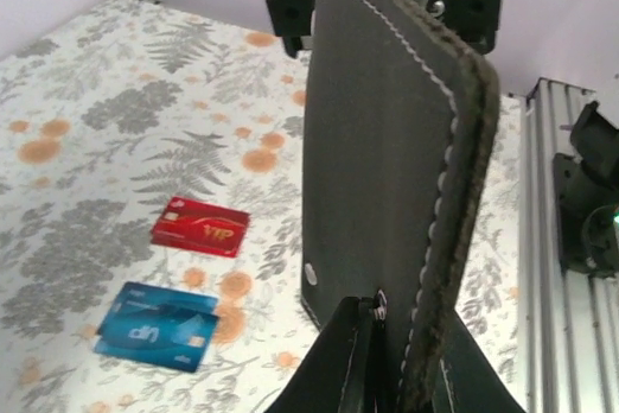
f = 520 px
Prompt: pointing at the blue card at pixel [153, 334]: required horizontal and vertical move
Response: Left 20.2 cm, down 25.5 cm

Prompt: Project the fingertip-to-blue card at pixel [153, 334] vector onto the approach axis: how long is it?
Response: 24.6 cm

